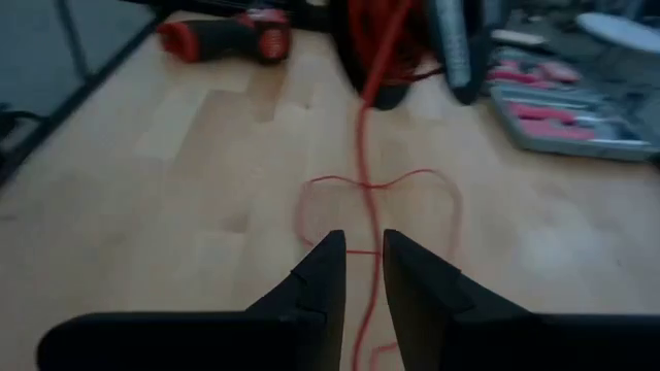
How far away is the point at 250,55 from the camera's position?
1.540ft

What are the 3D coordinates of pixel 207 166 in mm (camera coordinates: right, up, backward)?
(-120, 20, -320)

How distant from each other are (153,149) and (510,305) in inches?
13.36

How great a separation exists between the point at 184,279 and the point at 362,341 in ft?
0.437

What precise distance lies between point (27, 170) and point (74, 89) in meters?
0.127

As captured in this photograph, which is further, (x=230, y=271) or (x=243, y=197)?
(x=243, y=197)

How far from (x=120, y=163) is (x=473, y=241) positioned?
333 mm

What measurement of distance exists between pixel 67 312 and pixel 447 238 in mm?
290

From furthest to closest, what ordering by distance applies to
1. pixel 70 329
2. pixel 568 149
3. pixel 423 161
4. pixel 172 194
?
pixel 568 149
pixel 423 161
pixel 172 194
pixel 70 329

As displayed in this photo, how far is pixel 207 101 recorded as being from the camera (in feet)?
1.285

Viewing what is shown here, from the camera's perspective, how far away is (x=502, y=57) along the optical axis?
578 mm

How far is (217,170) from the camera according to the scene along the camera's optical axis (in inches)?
12.50

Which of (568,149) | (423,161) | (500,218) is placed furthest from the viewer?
(568,149)

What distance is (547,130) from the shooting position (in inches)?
16.87

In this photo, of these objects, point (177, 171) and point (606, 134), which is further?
point (606, 134)

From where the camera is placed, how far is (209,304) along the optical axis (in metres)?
0.230

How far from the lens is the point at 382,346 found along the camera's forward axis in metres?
0.229

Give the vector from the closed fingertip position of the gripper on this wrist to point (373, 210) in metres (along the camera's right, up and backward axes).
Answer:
(0.028, -0.004, -0.205)

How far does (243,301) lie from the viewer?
0.235m

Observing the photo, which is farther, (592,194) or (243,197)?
(592,194)

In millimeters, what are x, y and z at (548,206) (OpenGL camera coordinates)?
(231, -21, -357)

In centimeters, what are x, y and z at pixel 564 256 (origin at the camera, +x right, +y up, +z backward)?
(21.7, -6.5, -31.2)

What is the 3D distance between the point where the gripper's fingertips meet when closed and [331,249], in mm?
26

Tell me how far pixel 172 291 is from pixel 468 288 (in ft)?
0.729

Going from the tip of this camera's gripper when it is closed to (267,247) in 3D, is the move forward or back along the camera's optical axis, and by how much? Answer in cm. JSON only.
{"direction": "forward", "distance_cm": 16.0}

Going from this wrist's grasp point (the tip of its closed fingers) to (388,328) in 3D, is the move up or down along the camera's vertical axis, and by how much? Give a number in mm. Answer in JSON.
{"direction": "down", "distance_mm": 82}

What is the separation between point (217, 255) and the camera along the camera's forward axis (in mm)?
257
